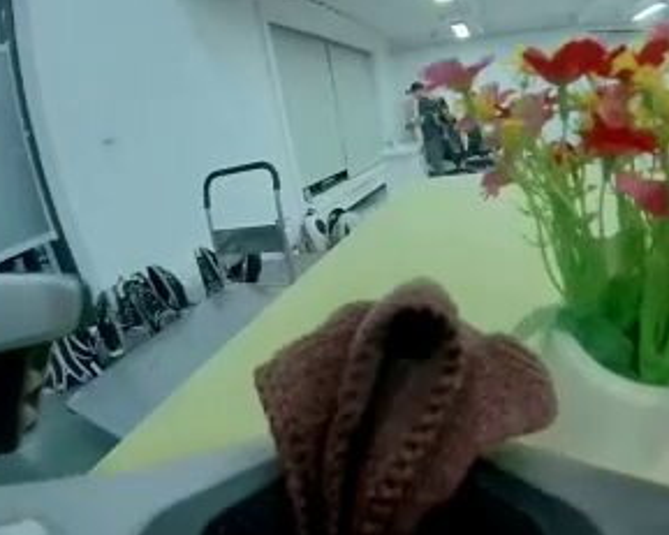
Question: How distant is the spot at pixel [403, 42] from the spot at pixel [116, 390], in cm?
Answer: 694 cm

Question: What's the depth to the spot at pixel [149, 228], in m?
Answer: 2.33 m

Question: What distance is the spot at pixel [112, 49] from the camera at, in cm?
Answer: 193 cm

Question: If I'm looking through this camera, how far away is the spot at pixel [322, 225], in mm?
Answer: 3705 mm

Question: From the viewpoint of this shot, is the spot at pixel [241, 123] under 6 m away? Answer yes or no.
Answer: yes

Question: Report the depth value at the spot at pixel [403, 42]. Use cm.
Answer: 586 cm

